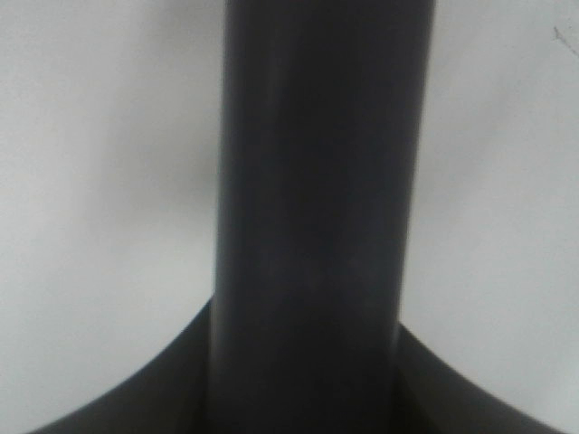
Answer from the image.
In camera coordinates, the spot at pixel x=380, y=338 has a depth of 8.9 centimetres.
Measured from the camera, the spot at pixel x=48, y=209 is 17.8 centimetres away.
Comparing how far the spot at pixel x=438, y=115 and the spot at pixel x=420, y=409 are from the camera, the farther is the spot at pixel x=438, y=115.
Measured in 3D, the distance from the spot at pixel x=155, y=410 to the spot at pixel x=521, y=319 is 26.7 centimetres.
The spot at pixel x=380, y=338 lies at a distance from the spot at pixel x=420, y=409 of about 2.4 centimetres.
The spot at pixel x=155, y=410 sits 6.5 centimetres from the camera.
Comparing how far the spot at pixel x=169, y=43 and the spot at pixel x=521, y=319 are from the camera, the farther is the spot at pixel x=521, y=319.
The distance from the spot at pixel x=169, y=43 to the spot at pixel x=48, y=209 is 7.9 centimetres.
